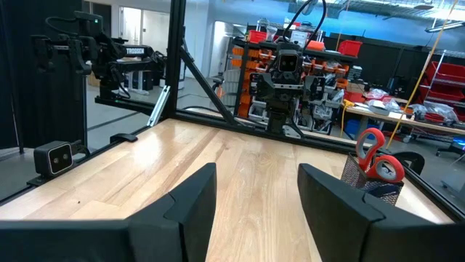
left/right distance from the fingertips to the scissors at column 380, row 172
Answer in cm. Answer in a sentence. For the fingers to line up with the scissors at column 380, row 172, the hand should shift 19.9 centimeters to the right.
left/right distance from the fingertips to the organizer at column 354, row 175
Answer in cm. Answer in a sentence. For the fingers to line up with the organizer at column 354, row 175, the hand should shift 19.3 centimeters to the right.
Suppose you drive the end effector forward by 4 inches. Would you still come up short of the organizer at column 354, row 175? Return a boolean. True
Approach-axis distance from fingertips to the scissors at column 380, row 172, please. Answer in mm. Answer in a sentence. Looking down the gripper's axis, the fingertips are behind the scissors at column 380, row 172 by 198 millimeters.
